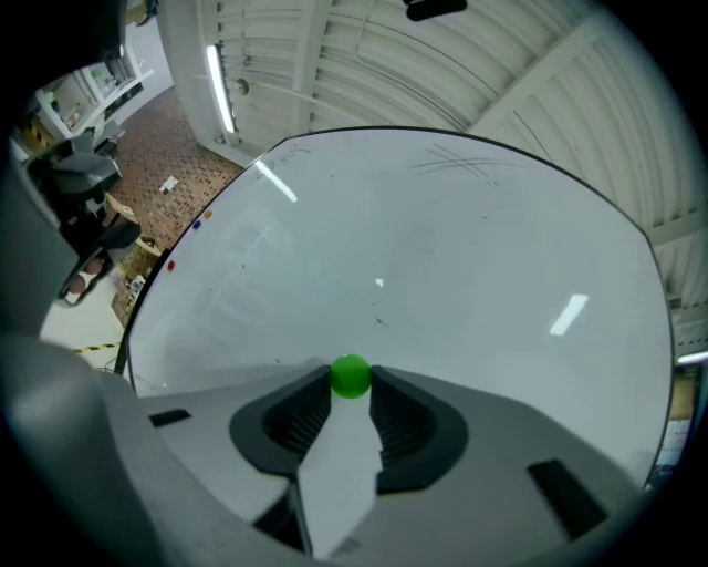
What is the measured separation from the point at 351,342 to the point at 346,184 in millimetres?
232

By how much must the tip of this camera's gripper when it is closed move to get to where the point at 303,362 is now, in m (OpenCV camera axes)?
(-0.039, 0.020, 0.032)

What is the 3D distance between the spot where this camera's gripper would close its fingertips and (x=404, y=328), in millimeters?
58

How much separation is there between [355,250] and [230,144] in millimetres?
3915

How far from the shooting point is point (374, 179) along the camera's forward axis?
0.234 m

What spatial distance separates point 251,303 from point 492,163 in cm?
43.8

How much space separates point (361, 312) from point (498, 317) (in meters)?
0.123

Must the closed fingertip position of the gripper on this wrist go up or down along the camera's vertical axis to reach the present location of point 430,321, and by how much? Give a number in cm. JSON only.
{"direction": "up", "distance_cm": 2.0}

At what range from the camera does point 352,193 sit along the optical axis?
228 millimetres

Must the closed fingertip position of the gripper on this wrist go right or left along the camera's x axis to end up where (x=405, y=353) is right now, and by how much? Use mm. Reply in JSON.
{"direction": "right", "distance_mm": 48}

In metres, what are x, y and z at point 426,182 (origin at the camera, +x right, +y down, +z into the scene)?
(0.104, -0.144, 0.209)

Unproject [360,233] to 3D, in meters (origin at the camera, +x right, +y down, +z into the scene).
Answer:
(0.007, -0.057, 0.190)

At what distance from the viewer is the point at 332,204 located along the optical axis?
0.226 m

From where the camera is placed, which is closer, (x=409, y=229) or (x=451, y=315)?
(x=451, y=315)

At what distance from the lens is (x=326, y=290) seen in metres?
0.166

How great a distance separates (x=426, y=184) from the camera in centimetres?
20.7

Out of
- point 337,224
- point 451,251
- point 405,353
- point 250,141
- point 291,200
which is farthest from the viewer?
point 250,141

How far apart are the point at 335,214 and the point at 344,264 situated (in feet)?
0.274

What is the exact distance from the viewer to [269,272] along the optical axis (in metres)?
0.195

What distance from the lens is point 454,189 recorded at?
193 mm

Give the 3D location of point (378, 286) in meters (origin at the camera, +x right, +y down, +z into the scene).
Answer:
(0.023, 0.004, 0.156)

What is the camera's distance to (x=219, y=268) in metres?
0.229

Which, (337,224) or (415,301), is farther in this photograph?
(337,224)

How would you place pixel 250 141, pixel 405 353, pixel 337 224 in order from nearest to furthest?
pixel 405 353, pixel 337 224, pixel 250 141

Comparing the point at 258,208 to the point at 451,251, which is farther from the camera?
the point at 258,208

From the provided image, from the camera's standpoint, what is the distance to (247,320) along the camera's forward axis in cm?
17.2

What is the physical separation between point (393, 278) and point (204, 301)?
0.275m
